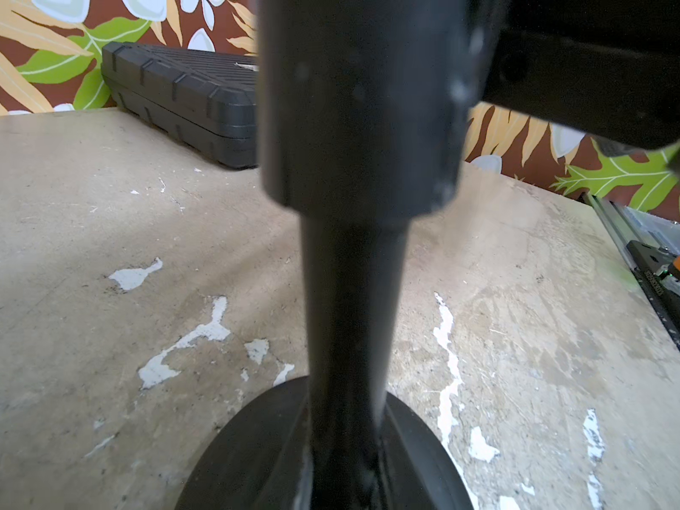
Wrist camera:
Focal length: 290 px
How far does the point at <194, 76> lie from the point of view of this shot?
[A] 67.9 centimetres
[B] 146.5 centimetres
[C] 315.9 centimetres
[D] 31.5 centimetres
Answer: D
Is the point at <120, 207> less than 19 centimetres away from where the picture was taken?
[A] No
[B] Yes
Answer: A
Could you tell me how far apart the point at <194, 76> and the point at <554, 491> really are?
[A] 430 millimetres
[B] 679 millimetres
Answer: A
